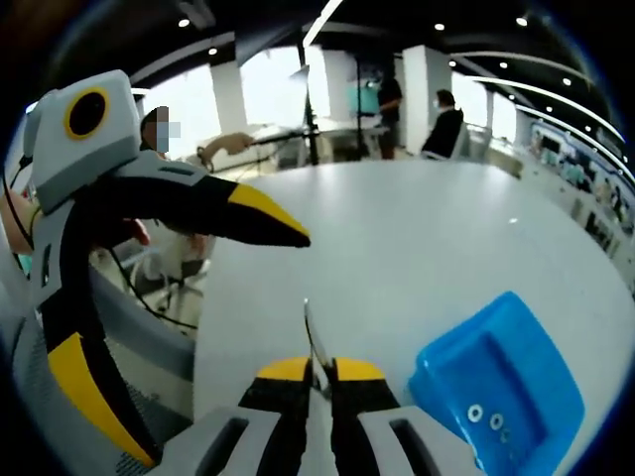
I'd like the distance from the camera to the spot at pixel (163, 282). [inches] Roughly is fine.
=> 30 inches.
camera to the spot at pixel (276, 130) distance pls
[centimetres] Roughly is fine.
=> 74 centimetres.
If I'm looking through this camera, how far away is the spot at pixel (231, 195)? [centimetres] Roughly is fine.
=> 11 centimetres.
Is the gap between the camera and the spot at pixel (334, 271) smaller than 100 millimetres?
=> Nope.
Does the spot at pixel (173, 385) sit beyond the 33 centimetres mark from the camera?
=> Nope.
